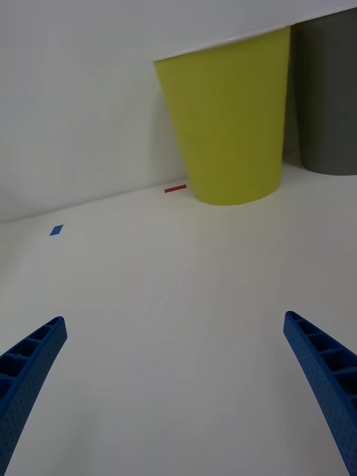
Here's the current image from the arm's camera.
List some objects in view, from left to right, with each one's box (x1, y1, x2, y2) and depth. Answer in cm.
yellow trash bin: [155, 28, 290, 205], 38.6 cm
gray trash bin: [292, 8, 357, 175], 39.0 cm

